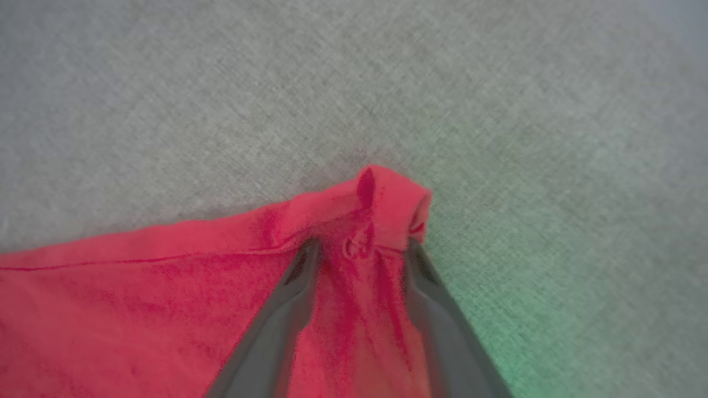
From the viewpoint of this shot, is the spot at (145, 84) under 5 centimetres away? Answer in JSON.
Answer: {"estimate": false}
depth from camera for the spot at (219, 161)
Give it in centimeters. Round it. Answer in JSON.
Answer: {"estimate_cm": 9}
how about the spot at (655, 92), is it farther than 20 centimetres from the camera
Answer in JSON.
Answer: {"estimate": false}
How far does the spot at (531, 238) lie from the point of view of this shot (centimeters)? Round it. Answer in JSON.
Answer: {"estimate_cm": 9}
